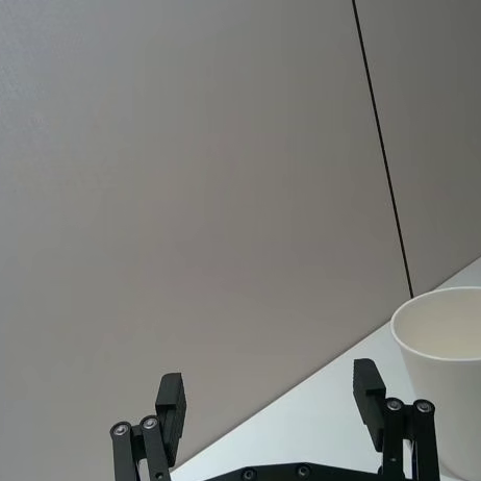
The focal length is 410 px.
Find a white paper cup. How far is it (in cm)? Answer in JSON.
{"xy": [466, 338], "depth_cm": 29.8}
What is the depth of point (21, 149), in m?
0.28
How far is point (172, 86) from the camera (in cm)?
33.0
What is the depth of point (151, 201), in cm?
33.2
